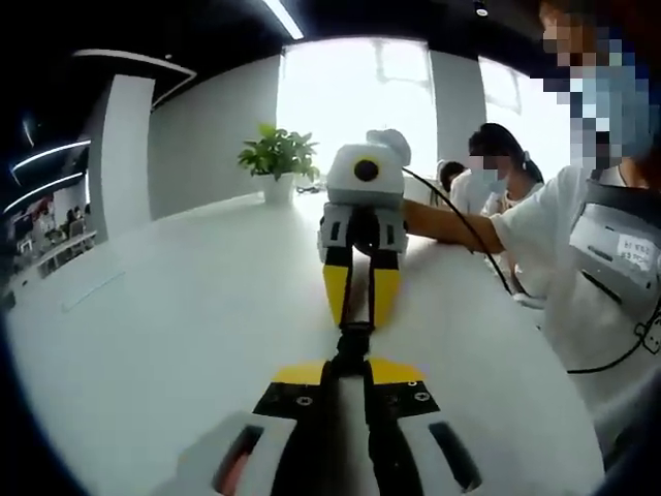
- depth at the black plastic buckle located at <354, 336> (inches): 5.5
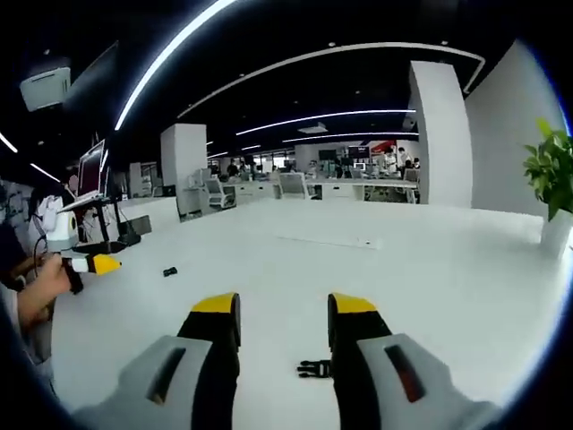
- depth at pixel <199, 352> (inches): 2.0
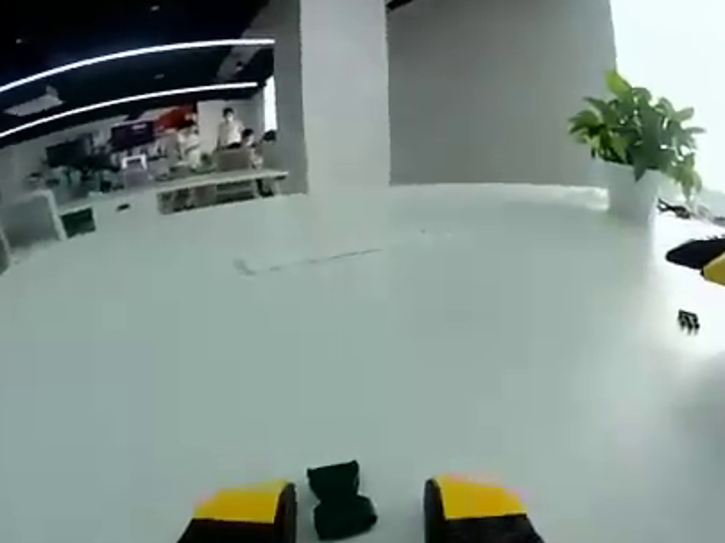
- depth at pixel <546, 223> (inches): 22.4
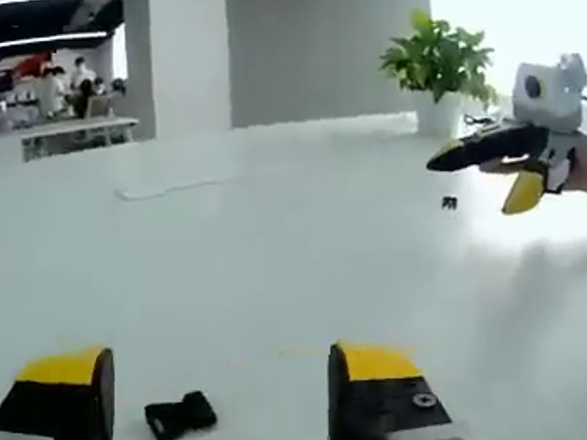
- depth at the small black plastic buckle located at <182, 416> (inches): 5.2
